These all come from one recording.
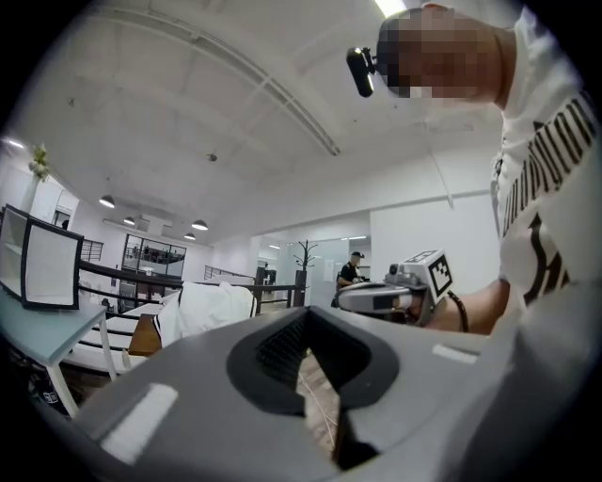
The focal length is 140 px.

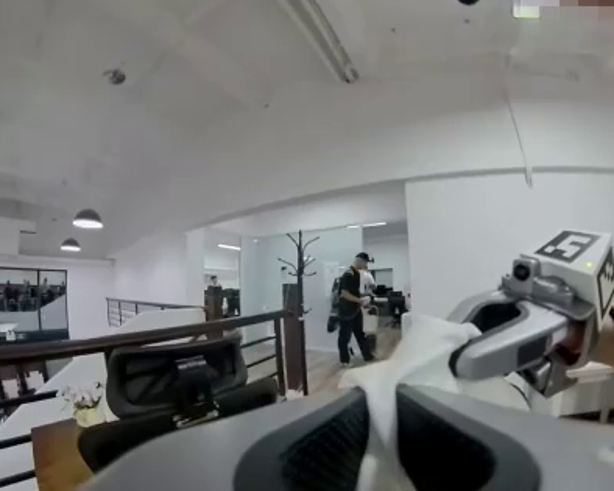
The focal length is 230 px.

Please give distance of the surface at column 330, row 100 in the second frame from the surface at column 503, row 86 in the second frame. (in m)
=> 1.79 m
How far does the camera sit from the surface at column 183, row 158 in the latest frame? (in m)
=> 3.97 m
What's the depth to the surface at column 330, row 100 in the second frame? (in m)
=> 2.50 m
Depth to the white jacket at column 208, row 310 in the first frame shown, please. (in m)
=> 0.47 m
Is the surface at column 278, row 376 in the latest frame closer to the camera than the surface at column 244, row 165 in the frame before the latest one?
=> yes
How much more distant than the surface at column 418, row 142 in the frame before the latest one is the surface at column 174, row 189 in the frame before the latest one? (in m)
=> 2.31 m
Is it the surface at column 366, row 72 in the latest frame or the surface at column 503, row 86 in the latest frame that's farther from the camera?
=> the surface at column 366, row 72 in the latest frame
